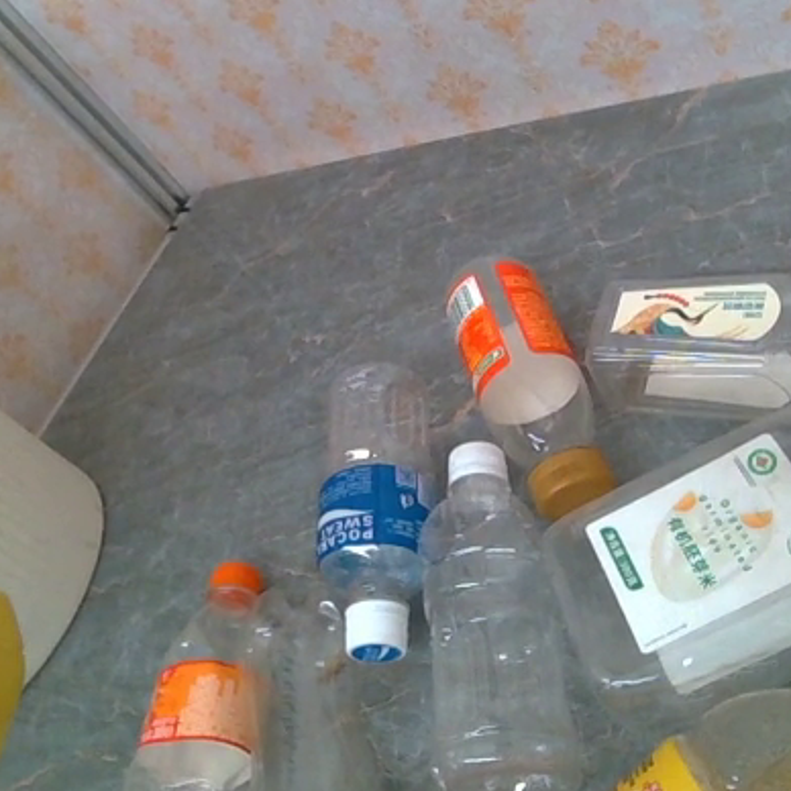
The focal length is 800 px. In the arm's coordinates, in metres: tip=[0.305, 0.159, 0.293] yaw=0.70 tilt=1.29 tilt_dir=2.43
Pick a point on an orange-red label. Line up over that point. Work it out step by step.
Orange-red label: at (204, 696)
Spot straight below the gripper: below the image
Gap right in the image ≈ -0.248 m
Gap up in the image ≈ 0.111 m
Image right, in the arm's axes = (cos(yaw), sin(yaw)) = (cos(0.70), sin(0.70)) = (0.765, 0.644)
Image up, in the arm's axes = (-sin(yaw), cos(yaw)) = (-0.644, 0.765)
Move = gap right * image right + gap up * image up = -0.248 * (0.765, 0.644) + 0.111 * (-0.644, 0.765) = (-0.261, -0.075) m
Goal = tip + move = (0.305, 0.159) + (-0.261, -0.075) = (0.044, 0.084) m
Length of the move = sqrt((-0.261)^2 + (-0.075)^2) = 0.272 m
Lined up to begin with (within 0.02 m)? 0.272 >= 0.02, so no
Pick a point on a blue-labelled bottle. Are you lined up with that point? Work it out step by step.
Blue-labelled bottle: at (376, 496)
Spot straight below the gripper: below the image
Gap right in the image ≈ -0.142 m
Gap up in the image ≈ 0.187 m
Image right, in the arm's axes = (cos(yaw), sin(yaw)) = (cos(0.70), sin(0.70)) = (0.765, 0.644)
Image up, in the arm's axes = (-sin(yaw), cos(yaw)) = (-0.644, 0.765)
Move = gap right * image right + gap up * image up = -0.142 * (0.765, 0.644) + 0.187 * (-0.644, 0.765) = (-0.229, 0.052) m
Goal = tip + move = (0.305, 0.159) + (-0.229, 0.052) = (0.076, 0.211) m
Length of the move = sqrt((-0.229)^2 + 0.052^2) = 0.235 m
Lined up (within 0.02 m)? 0.235 >= 0.02, so no
